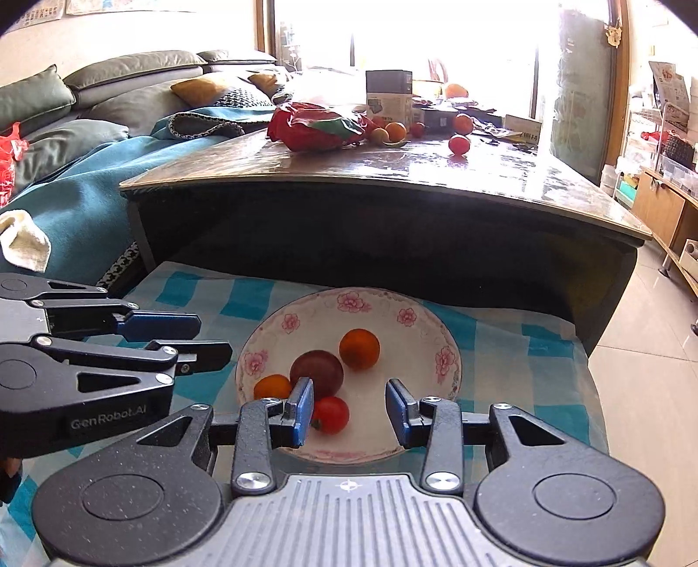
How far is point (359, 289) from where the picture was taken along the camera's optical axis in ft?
1.021

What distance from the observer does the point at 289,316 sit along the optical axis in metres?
0.298

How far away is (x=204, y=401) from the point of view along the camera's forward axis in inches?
10.09

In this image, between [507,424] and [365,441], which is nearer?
[507,424]

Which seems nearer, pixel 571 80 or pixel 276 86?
pixel 276 86

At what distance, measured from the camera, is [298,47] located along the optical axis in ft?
6.511

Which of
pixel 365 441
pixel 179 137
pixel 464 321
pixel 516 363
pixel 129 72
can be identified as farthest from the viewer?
pixel 129 72

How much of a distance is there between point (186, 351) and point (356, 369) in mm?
140

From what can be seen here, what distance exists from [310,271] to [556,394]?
27.5 cm

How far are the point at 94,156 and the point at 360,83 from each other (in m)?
0.677

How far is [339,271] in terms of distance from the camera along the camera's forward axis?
13.32 inches

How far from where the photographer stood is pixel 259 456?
0.217 ft

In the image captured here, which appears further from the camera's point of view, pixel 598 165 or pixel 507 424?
pixel 598 165

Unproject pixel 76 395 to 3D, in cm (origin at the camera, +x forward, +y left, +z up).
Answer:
(7.7, 9.1, -2.9)

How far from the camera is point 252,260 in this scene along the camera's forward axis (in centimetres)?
36.4

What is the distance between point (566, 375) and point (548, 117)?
2.554 metres

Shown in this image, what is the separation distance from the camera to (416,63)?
1.952m

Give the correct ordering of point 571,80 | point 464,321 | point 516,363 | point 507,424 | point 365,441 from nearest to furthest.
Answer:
point 507,424, point 365,441, point 516,363, point 464,321, point 571,80

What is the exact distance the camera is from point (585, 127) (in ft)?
5.508

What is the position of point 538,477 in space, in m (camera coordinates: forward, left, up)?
(0.053, -0.041, -0.036)

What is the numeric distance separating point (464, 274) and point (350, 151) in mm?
193

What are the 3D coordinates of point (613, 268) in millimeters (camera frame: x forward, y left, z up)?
(239, -262, 40)

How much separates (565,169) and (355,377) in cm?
42.9
